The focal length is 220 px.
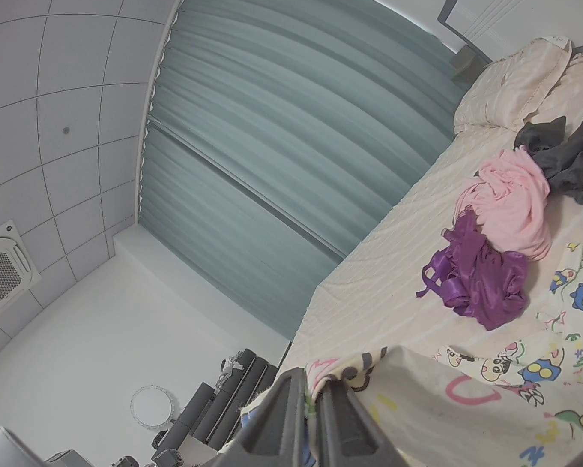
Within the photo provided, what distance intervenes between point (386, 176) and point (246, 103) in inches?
48.28

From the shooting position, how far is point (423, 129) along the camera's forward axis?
1.260 meters

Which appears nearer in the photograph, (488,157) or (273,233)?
(488,157)

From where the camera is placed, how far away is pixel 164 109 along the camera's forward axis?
1.976m

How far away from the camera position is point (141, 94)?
185.8 cm

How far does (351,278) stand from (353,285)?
0.106m

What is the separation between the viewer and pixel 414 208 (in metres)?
0.952

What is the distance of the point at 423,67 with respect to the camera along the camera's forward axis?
116.0 cm

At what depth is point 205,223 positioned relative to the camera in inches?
94.90

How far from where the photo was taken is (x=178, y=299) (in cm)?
260.3

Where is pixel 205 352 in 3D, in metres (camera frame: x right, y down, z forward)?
(-1.141, 1.522, 2.554)

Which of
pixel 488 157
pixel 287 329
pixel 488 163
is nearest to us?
pixel 488 163

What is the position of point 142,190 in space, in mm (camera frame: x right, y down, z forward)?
(-2001, -606, 2667)

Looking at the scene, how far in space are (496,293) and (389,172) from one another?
54.11 inches

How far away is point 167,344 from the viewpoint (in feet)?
7.894

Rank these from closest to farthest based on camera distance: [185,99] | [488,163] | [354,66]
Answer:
[488,163], [354,66], [185,99]

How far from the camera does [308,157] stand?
5.459ft

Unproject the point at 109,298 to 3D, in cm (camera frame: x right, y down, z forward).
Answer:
(-248.9, 81.8, 243.6)

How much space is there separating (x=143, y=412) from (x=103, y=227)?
7.580 feet

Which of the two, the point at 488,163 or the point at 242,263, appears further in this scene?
the point at 242,263

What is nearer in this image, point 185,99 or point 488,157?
point 488,157

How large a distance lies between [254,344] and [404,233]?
2377 mm

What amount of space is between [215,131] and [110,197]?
1.659 m
